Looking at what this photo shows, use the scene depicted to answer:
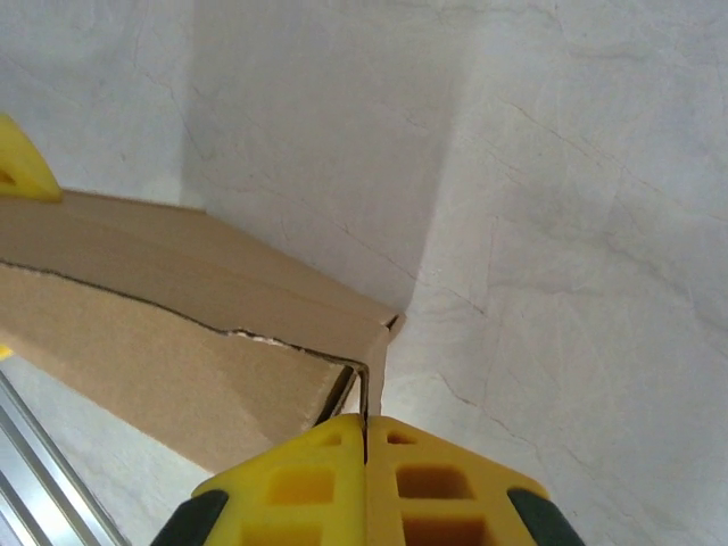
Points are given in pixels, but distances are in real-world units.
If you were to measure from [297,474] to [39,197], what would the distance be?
139 millimetres

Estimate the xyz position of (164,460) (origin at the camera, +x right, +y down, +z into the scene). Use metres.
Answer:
(-0.131, 0.125, 0.298)

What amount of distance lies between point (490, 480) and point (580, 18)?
0.296 metres

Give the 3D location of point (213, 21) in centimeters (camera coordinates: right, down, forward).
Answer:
(-10.2, -17.7, 31.0)

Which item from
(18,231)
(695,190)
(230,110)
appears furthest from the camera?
(230,110)

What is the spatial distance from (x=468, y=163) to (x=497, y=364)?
0.123 metres

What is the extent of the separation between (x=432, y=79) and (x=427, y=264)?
0.385ft

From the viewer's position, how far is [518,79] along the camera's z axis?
0.271m

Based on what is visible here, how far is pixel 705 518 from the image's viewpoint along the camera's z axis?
0.791ft

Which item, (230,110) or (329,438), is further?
(230,110)

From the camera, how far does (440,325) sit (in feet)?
0.891

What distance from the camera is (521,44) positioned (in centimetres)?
27.2

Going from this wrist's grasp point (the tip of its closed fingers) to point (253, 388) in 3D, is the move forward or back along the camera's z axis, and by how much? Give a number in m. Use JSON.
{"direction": "forward", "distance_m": 0.036}

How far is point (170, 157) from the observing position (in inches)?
12.21

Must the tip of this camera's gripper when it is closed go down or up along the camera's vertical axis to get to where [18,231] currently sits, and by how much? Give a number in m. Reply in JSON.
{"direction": "up", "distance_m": 0.048}

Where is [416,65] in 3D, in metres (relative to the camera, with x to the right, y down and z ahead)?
(0.037, -0.133, 0.283)

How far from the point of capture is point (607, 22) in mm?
264

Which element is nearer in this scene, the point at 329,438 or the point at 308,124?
the point at 329,438

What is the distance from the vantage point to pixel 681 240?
0.250 meters

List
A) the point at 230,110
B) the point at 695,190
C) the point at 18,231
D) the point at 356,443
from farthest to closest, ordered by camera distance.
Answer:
the point at 230,110, the point at 695,190, the point at 18,231, the point at 356,443

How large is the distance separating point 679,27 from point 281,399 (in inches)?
11.92

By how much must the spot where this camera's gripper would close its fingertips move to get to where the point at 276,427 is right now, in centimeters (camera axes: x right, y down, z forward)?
(-2.5, 0.8, 3.4)

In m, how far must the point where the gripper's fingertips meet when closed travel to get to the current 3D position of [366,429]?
0.012

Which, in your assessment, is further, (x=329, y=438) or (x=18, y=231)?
(x=18, y=231)

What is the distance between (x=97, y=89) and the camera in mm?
324

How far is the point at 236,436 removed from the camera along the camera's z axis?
13.0 centimetres

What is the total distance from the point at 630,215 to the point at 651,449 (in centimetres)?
13.3
